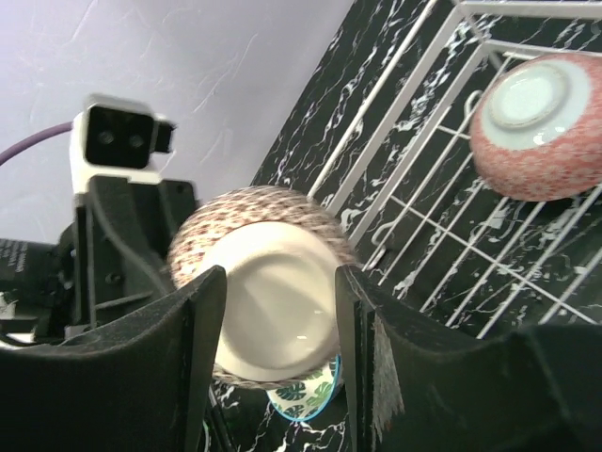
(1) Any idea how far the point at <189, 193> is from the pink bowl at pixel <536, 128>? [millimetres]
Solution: 238 millimetres
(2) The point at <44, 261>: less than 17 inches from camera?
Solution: Yes
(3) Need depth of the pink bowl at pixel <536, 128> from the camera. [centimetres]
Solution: 25.0 centimetres
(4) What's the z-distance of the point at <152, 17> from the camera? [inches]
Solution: 20.4 inches
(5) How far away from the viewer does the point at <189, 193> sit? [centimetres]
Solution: 24.2 centimetres
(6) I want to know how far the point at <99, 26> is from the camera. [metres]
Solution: 0.497 metres
